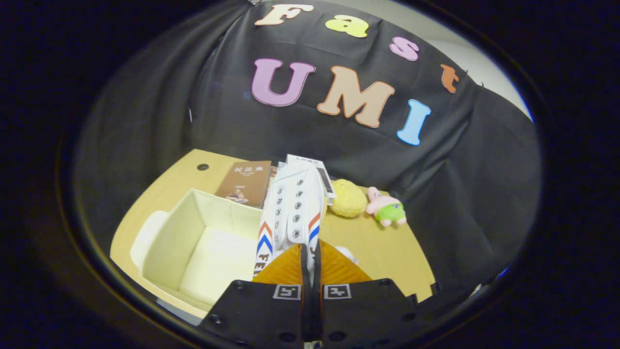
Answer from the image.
Operator: Please report the distance between the lens and the white shoe at x=293, y=208.
A. 7 centimetres B. 15 centimetres
Robot: B
Operator: Does pixel x=240, y=91 appear closer to the camera than the brown book at x=244, y=183 in this picture?
A. No B. Yes
Robot: A
Operator: Compute the norm of the vector from the brown book at x=244, y=183 to the wooden table at x=382, y=247.
A. 83 centimetres B. 56 centimetres
Robot: B
Operator: Pixel x=324, y=97 and the yellow plush at x=348, y=198: which of them is farther from the lens?
A. the yellow plush at x=348, y=198 B. pixel x=324, y=97
Robot: B
